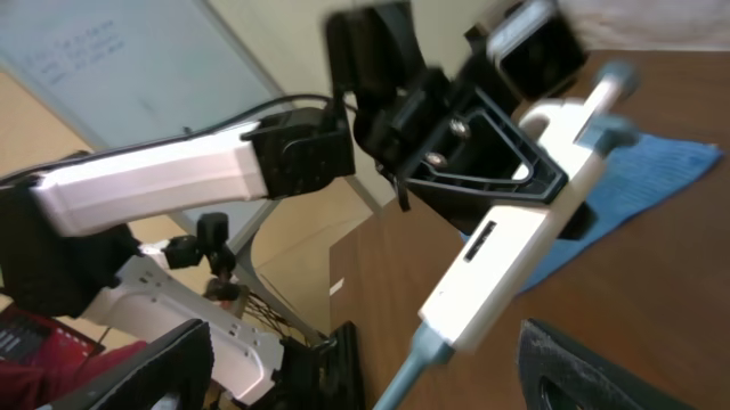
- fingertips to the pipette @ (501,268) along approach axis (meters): 0.070
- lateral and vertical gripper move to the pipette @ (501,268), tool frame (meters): right by 0.064, down by 0.035
